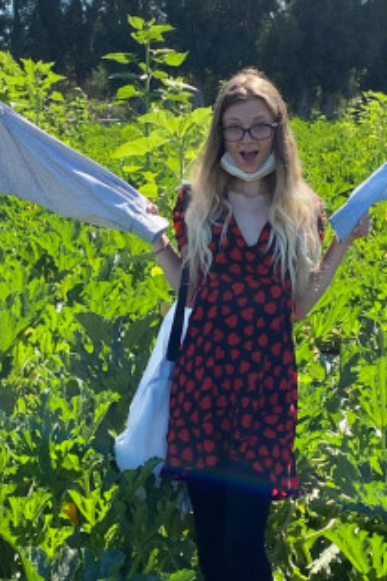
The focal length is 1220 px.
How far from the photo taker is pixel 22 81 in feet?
31.9

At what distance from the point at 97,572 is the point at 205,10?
32.2 meters

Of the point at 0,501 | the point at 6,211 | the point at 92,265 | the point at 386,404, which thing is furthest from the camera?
the point at 6,211

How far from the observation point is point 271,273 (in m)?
2.69

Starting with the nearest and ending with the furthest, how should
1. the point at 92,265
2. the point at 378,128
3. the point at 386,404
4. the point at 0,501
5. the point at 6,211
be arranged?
1. the point at 0,501
2. the point at 386,404
3. the point at 92,265
4. the point at 6,211
5. the point at 378,128

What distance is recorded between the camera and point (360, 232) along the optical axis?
9.56 ft

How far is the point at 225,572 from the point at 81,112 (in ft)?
41.7

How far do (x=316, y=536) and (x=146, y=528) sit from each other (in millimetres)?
666

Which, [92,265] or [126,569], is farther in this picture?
[92,265]

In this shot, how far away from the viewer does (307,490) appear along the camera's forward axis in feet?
11.9

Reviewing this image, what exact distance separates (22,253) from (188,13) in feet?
95.6

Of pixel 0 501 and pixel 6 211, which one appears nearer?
pixel 0 501

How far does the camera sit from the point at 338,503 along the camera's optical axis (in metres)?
3.00

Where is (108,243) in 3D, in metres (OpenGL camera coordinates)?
(-0.41, 0.23, -5.99)

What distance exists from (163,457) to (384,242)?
14.3 ft

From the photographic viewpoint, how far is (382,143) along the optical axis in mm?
12975

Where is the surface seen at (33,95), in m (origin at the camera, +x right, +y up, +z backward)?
(-1.24, 1.51, -9.55)

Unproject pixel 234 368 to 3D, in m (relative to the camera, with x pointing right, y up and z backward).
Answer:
(0.09, -0.17, -2.67)

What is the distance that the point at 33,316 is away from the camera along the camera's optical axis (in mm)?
4055

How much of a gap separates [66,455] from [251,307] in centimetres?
51

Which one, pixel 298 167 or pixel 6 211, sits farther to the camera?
pixel 6 211

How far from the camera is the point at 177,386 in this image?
2734 millimetres

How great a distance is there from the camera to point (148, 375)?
282cm
